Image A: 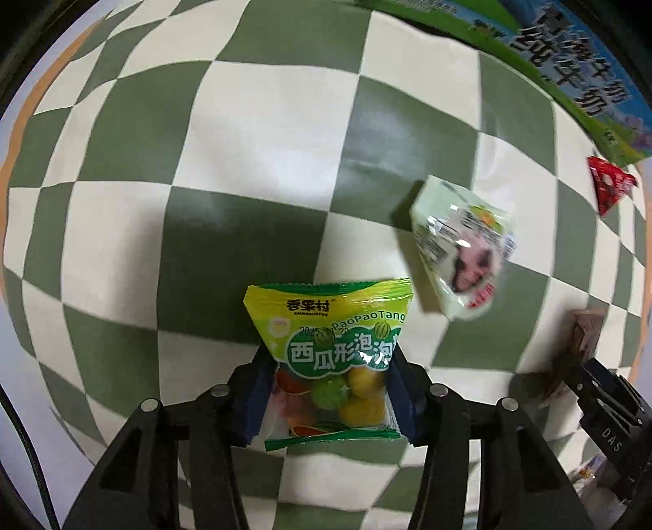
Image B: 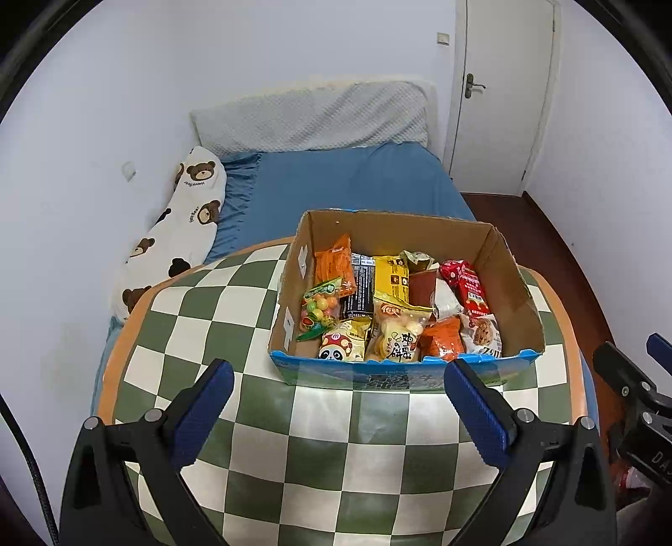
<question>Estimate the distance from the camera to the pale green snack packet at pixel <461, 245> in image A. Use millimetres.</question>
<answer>101mm</answer>
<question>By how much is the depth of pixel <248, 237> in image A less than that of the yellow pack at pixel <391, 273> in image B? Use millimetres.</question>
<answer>300mm</answer>
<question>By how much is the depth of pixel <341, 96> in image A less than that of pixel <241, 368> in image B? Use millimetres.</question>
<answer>245mm</answer>
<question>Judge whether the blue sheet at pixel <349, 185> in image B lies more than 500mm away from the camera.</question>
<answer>yep</answer>
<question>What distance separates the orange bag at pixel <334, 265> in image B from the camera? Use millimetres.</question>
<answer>405mm</answer>
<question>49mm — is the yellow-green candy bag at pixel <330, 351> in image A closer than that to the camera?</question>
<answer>nope</answer>
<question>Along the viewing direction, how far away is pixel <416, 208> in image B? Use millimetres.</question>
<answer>1075mm</answer>
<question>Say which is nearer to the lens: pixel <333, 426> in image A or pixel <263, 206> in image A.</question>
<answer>pixel <333, 426> in image A</answer>
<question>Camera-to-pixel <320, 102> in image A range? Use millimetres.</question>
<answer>101mm</answer>
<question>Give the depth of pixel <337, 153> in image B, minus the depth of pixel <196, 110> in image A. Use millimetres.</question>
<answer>1308mm</answer>
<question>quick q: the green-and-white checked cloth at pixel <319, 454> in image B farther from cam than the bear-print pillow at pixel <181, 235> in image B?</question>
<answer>nope</answer>
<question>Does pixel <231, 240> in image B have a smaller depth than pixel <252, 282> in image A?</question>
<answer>nope</answer>
